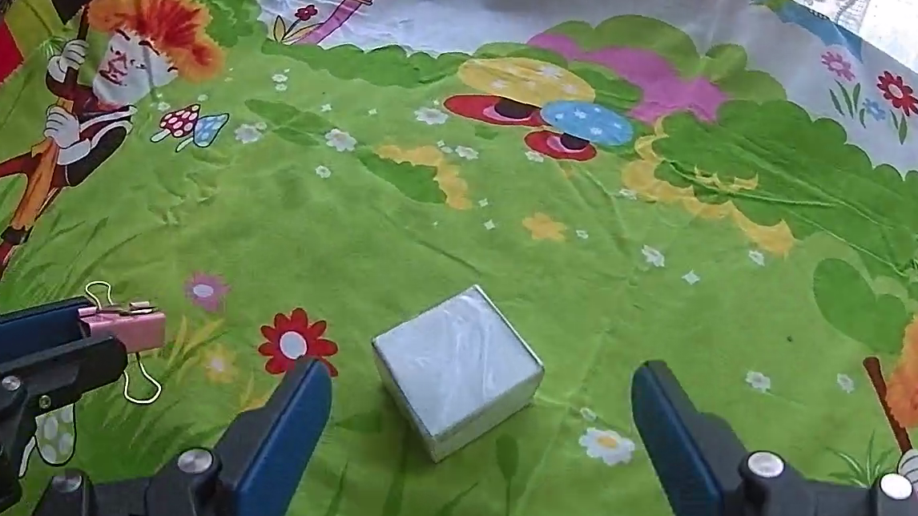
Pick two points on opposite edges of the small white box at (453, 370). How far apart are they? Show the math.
Actual span ≈ 4.5 cm
Endpoints: (398, 405), (516, 332)
Span in pixels = √((516 - 398)² + (405 - 332)²) = 139 px
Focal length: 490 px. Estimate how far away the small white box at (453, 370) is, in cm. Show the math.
Distance from the camera = focal length · actual span / span in pixels = 490 · 4.5 / 139 = 15.9 cm
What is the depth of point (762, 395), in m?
0.178
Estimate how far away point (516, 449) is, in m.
0.166
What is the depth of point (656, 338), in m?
0.196
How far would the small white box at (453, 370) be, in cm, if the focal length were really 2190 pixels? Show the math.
Distance from the camera = focal length · actual span / span in pixels = 2190 · 4.5 / 139 = 70.9 cm
